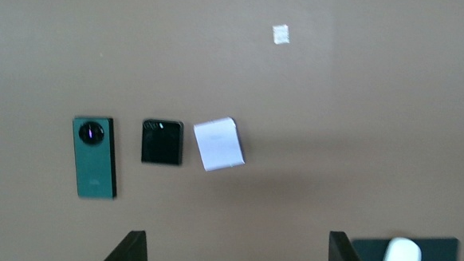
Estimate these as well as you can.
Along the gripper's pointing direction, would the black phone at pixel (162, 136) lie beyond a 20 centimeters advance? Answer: Yes
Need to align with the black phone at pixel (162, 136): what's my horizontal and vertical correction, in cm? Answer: 16.3 centimeters to the left, then 0.1 centimeters up
